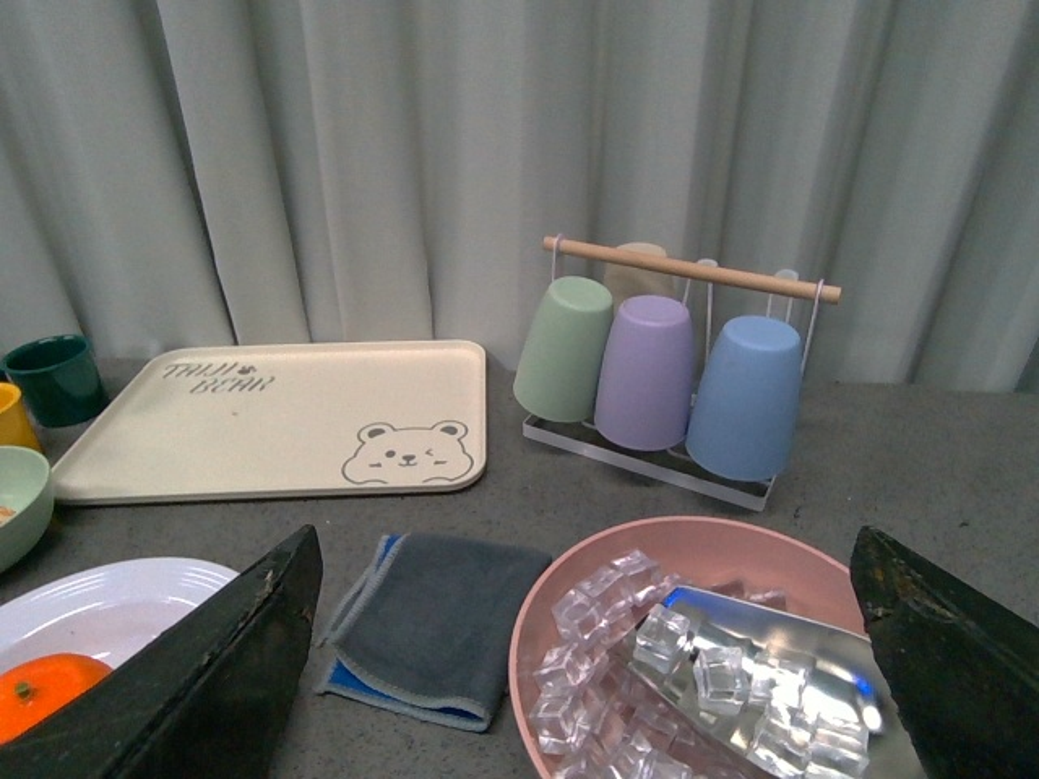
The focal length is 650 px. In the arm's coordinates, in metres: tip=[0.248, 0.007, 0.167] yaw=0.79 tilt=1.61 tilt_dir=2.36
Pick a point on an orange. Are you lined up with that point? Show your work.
Orange: pixel (43, 688)
Spot straight below the gripper: below the picture
Error right in the picture ≈ -0.260 m
Error up in the picture ≈ 0.143 m
Picture right, in the arm's axes = (cos(yaw), sin(yaw)) = (cos(0.79), sin(0.79)) = (0.704, 0.710)
Picture up, in the arm's axes = (-sin(yaw), cos(yaw)) = (-0.710, 0.704)
Move = error right × picture right + error up × picture up = -0.260 × (0.704, 0.710) + 0.143 × (-0.710, 0.704) = (-0.285, -0.084) m
New position = tip + move = (0.248, 0.007) + (-0.285, -0.084) = (-0.037, -0.077) m
Length of the move = √((-0.285)² + (-0.084)²) = 0.297 m
Lined up (within 0.02 m)? 0.297 ≥ 0.02, so no
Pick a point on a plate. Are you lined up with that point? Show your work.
Plate: pixel (112, 591)
Spot straight below the gripper: below the picture
Error right in the picture ≈ -0.287 m
Error up in the picture ≈ 0.237 m
Picture right, in the arm's axes = (cos(yaw), sin(yaw)) = (cos(0.79), sin(0.79)) = (0.704, 0.710)
Picture up, in the arm's axes = (-sin(yaw), cos(yaw)) = (-0.710, 0.704)
Move = error right × picture right + error up × picture up = -0.287 × (0.704, 0.710) + 0.237 × (-0.710, 0.704) = (-0.370, -0.037) m
New position = tip + move = (0.248, 0.007) + (-0.370, -0.037) = (-0.122, -0.030) m
Length of the move = √((-0.370)² + (-0.037)²) = 0.372 m
Lined up (within 0.02 m)? 0.372 ≥ 0.02, so no
